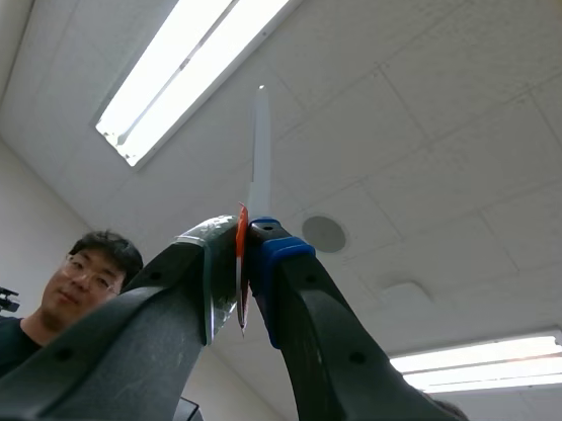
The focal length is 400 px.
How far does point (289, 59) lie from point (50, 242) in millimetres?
1787

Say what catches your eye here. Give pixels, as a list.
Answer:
- person [89, 284]
- thin pale strip [258, 152]

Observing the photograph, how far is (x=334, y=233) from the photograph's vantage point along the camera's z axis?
168.5 centimetres

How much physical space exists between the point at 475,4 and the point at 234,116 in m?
0.870

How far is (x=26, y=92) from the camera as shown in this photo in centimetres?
193.7

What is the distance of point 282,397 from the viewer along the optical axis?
2.701 metres

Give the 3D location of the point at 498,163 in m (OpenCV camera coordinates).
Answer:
(0.686, -0.149, 1.241)

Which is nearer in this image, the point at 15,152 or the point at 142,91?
the point at 142,91

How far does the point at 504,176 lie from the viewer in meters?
1.259

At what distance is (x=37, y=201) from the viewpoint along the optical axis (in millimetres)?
2289

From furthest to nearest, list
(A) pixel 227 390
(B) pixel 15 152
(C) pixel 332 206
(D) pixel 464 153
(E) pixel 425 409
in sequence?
1. (A) pixel 227 390
2. (B) pixel 15 152
3. (C) pixel 332 206
4. (D) pixel 464 153
5. (E) pixel 425 409

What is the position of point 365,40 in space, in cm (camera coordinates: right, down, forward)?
(25.2, -50.9, 119.4)

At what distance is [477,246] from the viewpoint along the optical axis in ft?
4.746

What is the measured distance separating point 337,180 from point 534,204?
663 mm

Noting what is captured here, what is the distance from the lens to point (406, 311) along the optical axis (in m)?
1.797

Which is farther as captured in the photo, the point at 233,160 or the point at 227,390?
the point at 227,390

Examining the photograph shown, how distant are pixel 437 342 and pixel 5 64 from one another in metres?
2.382

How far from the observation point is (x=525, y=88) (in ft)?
3.594
